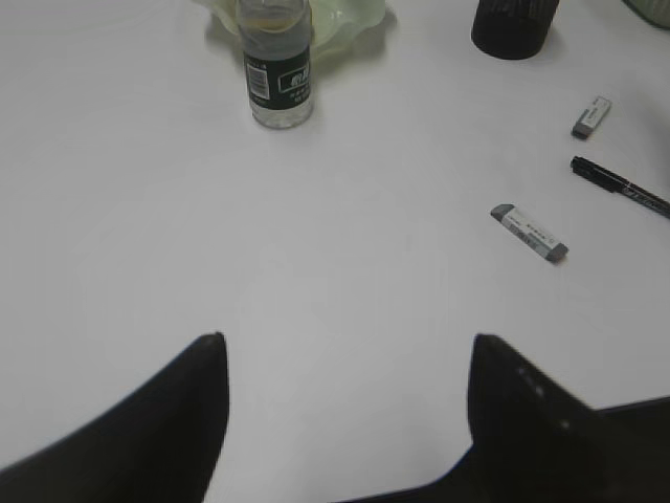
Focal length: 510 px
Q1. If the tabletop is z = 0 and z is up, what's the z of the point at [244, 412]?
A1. 0 millimetres

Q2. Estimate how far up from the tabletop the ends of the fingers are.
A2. 221 millimetres

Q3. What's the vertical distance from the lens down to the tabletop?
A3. 340 millimetres

